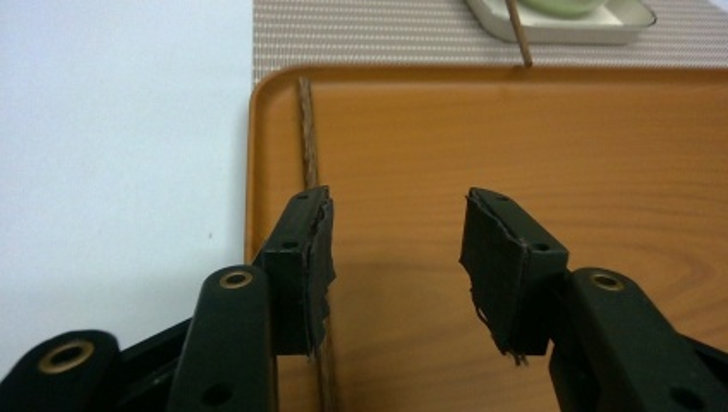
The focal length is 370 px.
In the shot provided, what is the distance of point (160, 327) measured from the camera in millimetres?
136

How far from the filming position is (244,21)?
26.0 cm

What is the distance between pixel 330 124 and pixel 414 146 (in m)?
0.047

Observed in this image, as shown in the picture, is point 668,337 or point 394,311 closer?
point 668,337

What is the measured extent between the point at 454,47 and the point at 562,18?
4.60 inches

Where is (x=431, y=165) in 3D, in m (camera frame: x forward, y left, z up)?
(0.194, -0.035, 0.021)

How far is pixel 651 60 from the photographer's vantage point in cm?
29.3

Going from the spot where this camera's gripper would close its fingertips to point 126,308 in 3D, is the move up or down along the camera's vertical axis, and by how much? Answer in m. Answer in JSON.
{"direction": "down", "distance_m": 0.031}

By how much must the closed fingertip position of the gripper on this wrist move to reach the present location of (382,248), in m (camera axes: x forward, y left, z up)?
(0.049, 0.002, -0.011)

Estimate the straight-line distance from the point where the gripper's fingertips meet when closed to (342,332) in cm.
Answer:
5.0

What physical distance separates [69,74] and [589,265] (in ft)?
0.952

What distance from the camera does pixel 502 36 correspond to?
0.924 ft

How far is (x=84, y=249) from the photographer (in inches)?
5.90

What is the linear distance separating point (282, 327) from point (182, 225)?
10.5 centimetres

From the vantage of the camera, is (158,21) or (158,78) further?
(158,21)

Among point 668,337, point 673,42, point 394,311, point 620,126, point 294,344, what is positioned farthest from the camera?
point 673,42

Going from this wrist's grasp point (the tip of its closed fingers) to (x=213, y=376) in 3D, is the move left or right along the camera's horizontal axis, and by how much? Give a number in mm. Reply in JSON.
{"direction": "left", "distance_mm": 30}

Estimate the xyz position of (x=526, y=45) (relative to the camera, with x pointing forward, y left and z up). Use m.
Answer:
(0.238, -0.104, 0.104)

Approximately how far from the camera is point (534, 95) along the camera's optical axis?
0.792 feet

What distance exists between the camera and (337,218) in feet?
0.550

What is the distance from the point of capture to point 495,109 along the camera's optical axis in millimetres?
228

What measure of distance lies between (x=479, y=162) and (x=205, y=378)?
178mm

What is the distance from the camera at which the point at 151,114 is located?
0.651 feet

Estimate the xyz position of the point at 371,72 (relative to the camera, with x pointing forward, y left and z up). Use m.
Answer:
(0.224, -0.004, 0.080)

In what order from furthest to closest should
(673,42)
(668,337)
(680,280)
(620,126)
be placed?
(673,42)
(620,126)
(680,280)
(668,337)

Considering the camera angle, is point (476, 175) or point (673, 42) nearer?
point (476, 175)

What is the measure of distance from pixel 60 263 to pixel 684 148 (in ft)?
1.086
